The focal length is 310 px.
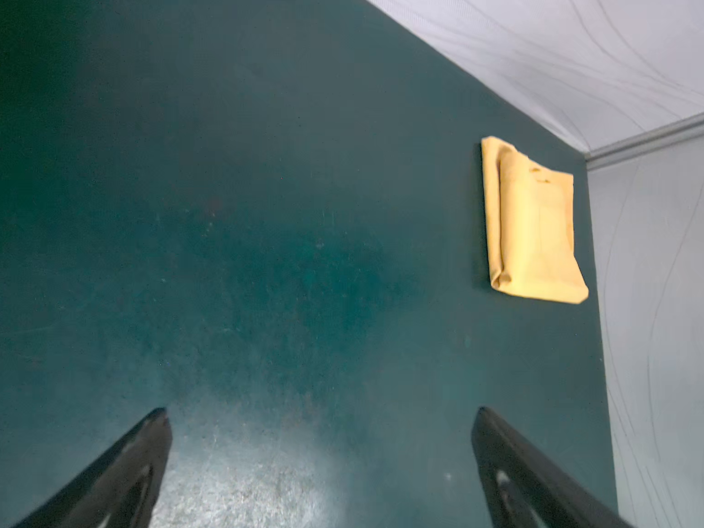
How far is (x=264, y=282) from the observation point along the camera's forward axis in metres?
0.27

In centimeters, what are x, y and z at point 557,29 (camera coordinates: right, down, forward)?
(27.0, -29.1, 43.2)

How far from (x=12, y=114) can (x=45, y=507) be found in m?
0.25

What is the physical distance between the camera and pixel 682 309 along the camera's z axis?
0.58m

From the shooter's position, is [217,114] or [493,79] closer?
[217,114]

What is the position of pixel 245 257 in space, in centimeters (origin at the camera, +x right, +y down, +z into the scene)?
(-9.4, -0.6, 25.9)

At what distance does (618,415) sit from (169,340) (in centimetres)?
74.2

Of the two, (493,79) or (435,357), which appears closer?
(435,357)

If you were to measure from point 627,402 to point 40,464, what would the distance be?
0.81m

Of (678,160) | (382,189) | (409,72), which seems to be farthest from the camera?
(678,160)

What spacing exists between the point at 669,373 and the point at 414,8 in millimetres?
681

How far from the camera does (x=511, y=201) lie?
1.474 ft

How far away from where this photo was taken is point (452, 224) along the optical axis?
0.42 m

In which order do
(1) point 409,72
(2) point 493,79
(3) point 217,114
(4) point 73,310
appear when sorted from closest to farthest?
(4) point 73,310 → (3) point 217,114 → (1) point 409,72 → (2) point 493,79

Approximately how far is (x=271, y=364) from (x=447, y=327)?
224mm

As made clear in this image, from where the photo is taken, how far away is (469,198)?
44.5 centimetres

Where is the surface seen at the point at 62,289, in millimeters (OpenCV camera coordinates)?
(-194, 16, 187)

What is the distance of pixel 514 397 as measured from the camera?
0.45 meters

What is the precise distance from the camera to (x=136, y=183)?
8.61 inches

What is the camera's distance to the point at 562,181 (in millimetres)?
551

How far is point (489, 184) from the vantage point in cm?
45.8

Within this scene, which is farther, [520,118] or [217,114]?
[520,118]

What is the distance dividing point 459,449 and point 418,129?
36.7cm
